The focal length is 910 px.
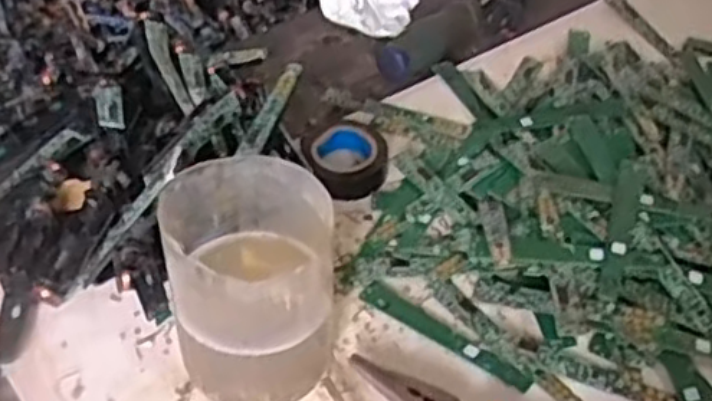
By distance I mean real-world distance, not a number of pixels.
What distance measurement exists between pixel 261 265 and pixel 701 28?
392 mm

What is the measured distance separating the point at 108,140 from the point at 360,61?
0.659 ft

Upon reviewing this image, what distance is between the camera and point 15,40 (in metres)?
1.287

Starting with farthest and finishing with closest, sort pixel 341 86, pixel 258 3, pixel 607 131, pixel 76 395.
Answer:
pixel 258 3 > pixel 341 86 > pixel 607 131 > pixel 76 395

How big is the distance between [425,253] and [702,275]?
0.146 metres

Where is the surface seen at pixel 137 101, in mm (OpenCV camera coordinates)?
(-133, -60, 551)

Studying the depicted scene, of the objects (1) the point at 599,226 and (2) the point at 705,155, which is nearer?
(1) the point at 599,226

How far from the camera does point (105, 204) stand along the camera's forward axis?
479 millimetres

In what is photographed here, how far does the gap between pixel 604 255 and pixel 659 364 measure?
0.064m

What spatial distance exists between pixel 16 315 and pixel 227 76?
0.680 feet

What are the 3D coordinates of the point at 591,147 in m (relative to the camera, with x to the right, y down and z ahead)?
(0.139, -0.031, 0.540)

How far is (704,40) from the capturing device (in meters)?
0.646

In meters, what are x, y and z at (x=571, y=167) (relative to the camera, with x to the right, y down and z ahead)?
(0.125, -0.019, 0.531)

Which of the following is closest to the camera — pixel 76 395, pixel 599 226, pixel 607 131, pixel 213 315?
pixel 213 315

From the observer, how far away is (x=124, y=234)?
0.453 m

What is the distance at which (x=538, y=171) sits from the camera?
1.741 feet

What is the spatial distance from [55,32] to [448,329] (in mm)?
1004

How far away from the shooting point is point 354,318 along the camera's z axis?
475 mm

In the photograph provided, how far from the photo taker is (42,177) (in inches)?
20.55

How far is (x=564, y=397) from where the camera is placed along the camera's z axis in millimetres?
447

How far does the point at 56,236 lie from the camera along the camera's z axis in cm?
47.8

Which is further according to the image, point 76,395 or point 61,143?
point 61,143

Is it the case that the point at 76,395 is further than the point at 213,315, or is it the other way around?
the point at 76,395
